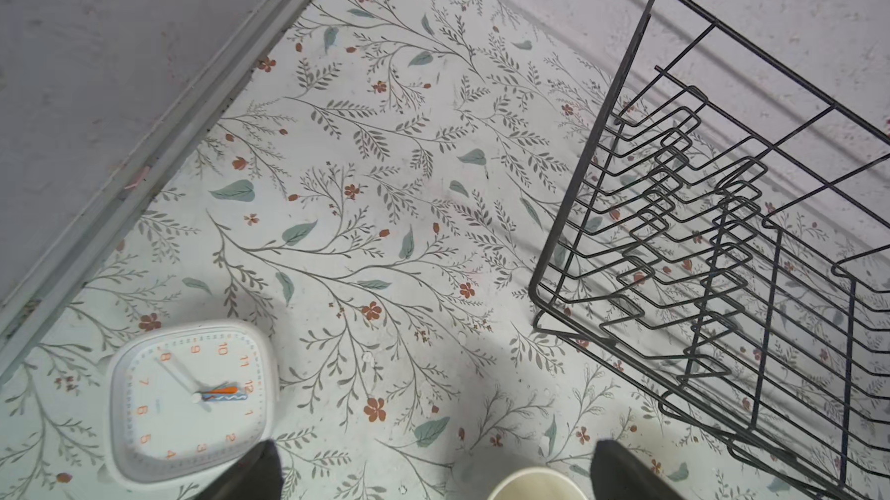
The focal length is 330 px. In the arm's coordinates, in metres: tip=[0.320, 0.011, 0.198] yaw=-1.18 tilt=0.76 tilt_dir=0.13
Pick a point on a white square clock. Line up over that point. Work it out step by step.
White square clock: at (190, 400)
Spot straight below the gripper: (392, 397)
Gap right in the picture ≈ -0.128 m
Gap up in the picture ≈ 0.004 m
Picture right, in the arm's axes = (cos(yaw), sin(yaw)) = (cos(-1.18), sin(-1.18)) = (0.381, -0.925)
Picture up, in the arm's axes = (-sin(yaw), cos(yaw)) = (0.925, 0.381)
Move = gap right × picture right + gap up × picture up = -0.128 × (0.381, -0.925) + 0.004 × (0.925, 0.381) = (-0.045, 0.120) m
Goal = tip + move = (0.320, 0.011) + (-0.045, 0.120) = (0.275, 0.131) m
Distance to move = √((-0.045)² + 0.120²) = 0.128 m
Lined up already (within 0.02 m)? 0.128 ≥ 0.02, so no
